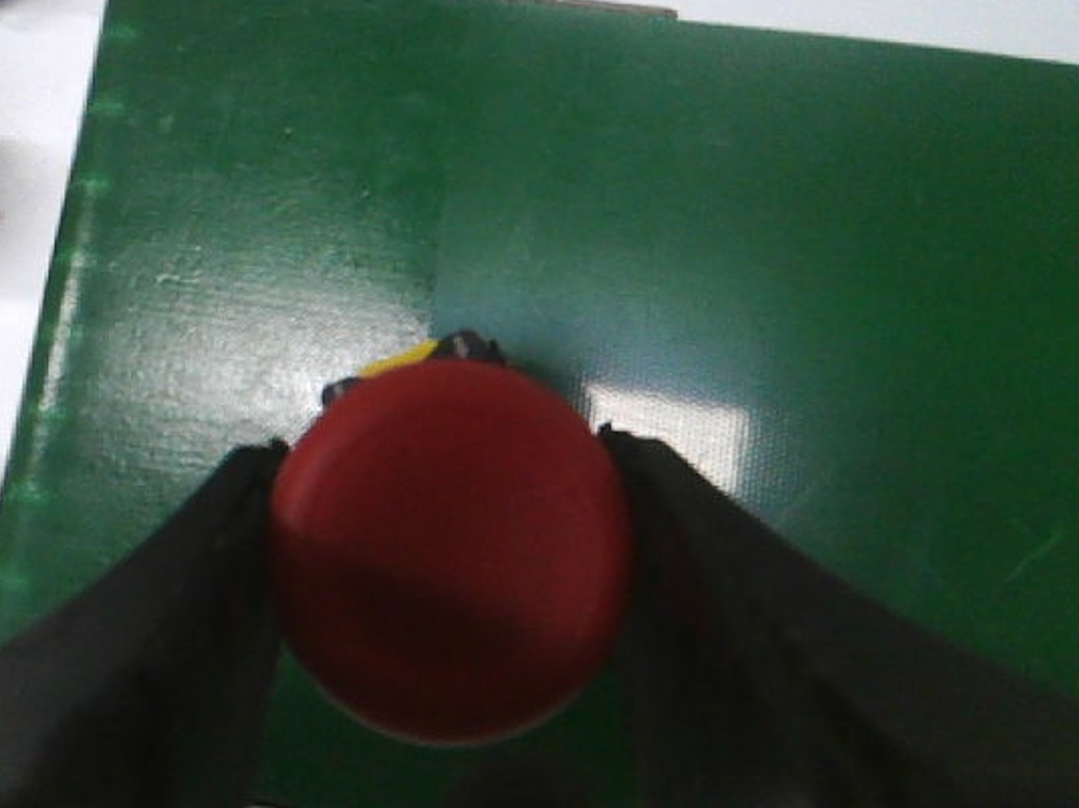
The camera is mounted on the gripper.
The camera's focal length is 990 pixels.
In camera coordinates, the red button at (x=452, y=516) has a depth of 10.7 centimeters.
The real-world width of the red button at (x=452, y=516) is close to 3.9 centimeters.
